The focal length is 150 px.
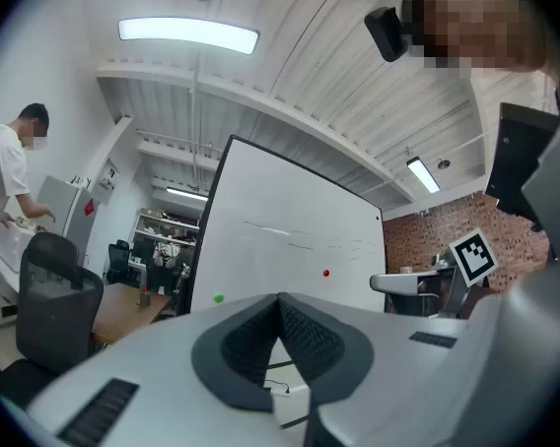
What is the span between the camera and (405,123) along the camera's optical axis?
1.69 meters

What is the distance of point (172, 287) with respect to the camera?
85.70 inches

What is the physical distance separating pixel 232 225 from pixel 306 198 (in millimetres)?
457

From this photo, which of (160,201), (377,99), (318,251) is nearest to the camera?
(318,251)

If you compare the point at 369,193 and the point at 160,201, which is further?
the point at 160,201

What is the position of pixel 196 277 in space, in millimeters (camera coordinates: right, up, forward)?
(-311, -204, 504)

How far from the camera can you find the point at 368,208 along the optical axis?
1.23m

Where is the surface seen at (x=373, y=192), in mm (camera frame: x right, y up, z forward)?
(2607, 850, 3732)

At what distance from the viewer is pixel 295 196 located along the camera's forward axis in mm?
818

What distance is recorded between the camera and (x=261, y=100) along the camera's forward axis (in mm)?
1581

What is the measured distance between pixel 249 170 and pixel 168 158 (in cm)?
331.0

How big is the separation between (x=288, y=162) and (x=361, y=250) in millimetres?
821

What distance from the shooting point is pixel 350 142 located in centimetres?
228.3

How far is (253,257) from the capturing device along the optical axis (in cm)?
63.1

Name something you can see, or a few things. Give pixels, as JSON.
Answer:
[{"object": "long ceiling light", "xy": [190, 34]}, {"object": "red brick wall", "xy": [436, 237]}]

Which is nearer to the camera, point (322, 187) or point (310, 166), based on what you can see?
point (322, 187)

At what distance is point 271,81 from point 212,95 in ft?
2.94

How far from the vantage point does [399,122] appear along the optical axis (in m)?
1.71
